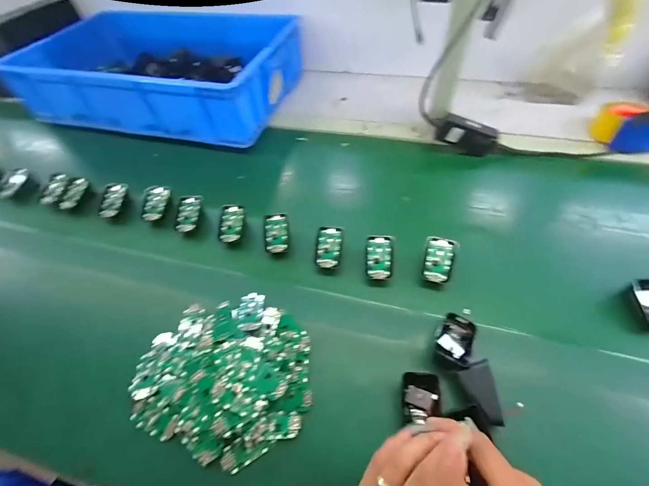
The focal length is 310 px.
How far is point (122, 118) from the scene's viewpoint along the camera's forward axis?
708 millimetres

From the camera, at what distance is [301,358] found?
0.410m

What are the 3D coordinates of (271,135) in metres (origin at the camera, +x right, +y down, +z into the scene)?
(-0.126, -0.256, 0.722)

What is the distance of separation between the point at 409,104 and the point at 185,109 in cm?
49.0

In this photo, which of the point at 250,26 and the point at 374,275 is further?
the point at 250,26

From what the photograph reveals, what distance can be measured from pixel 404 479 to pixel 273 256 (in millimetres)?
374

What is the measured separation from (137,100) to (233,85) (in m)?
0.224

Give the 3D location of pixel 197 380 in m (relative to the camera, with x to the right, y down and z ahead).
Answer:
(-0.157, 0.169, 0.379)

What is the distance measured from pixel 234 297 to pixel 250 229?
0.128 m

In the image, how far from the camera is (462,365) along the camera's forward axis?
365mm

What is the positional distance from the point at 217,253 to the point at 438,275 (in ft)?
1.211

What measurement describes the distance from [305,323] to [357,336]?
0.075 meters

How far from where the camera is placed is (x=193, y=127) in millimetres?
672

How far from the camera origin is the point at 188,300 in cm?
53.2

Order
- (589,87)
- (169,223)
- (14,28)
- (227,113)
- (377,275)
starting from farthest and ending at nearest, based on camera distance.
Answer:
(14,28) → (589,87) → (227,113) → (169,223) → (377,275)

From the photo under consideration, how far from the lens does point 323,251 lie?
0.495 metres

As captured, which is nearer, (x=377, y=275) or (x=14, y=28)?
(x=377, y=275)

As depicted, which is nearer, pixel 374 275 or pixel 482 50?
pixel 374 275

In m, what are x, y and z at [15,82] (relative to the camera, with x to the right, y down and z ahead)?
(-0.729, -0.378, 0.711)

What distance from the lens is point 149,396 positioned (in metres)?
0.393

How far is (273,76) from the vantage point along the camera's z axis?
28.51 inches

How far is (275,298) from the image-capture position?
1.555ft

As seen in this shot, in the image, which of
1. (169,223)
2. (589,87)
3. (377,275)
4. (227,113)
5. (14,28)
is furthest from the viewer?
(14,28)
